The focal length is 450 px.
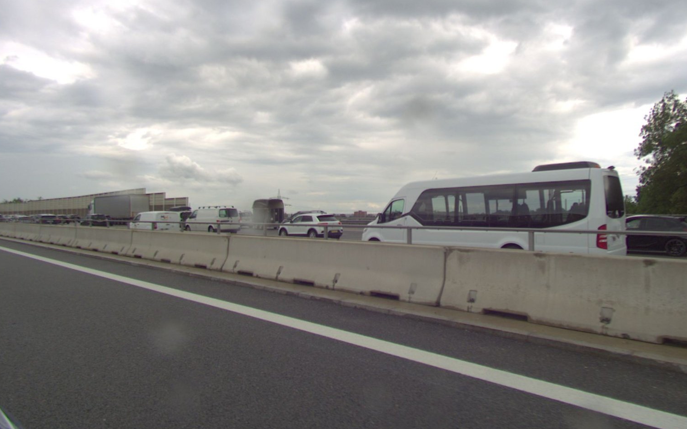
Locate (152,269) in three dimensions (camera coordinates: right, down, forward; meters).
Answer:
(-4.84, 1.35, 11.96)

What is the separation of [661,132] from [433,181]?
157 feet

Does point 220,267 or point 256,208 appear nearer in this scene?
point 220,267

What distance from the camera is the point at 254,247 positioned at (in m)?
9.91

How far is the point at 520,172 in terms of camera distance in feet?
39.1

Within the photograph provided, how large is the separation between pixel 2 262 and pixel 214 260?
8.65 metres

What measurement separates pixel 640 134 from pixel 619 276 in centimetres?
5778

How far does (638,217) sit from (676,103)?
46.9m

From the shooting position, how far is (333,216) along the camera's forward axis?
80.8 ft

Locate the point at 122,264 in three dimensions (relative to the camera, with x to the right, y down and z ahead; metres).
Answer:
(-6.27, 1.37, 13.41)

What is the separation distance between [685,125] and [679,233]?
45754mm

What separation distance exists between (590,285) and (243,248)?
7.29m

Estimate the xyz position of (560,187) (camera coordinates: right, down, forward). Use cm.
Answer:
(621, -73, 1257)

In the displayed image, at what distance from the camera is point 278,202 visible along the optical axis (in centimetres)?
4150

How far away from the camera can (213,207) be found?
32605 millimetres

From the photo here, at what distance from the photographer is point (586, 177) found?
10.7 metres

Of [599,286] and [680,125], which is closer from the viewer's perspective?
[599,286]

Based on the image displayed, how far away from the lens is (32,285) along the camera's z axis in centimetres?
975

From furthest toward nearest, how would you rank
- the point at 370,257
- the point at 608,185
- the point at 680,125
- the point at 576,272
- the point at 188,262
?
the point at 680,125, the point at 188,262, the point at 608,185, the point at 370,257, the point at 576,272

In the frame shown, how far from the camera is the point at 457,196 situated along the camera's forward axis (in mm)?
15175

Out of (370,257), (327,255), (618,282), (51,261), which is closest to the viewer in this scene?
(618,282)

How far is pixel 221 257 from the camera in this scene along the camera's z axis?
10847 millimetres

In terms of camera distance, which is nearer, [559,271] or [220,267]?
[559,271]
